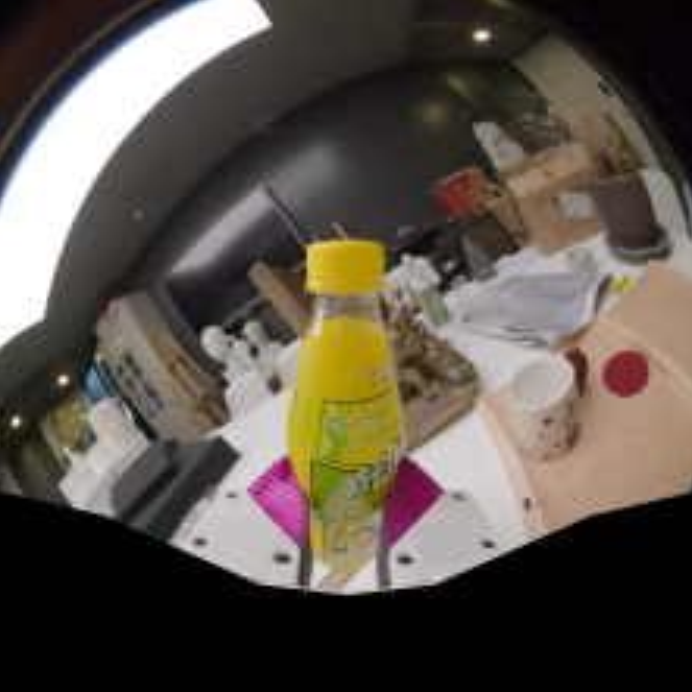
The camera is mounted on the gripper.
**Question:** Which of the two, the spot at pixel [154, 233] or the spot at pixel [508, 208], is further from the camera?
**Answer:** The spot at pixel [154, 233]

**Question:** Camera-to-spot at pixel [418, 192] range?
**Answer:** About 6.9 feet

**Question:** Give me the range from the camera to the spot at pixel [289, 283].
**Answer:** About 1.9 feet

**Question:** How far off is the spot at pixel [223, 214] from whoever took this picture?
**Answer:** About 7.1 feet

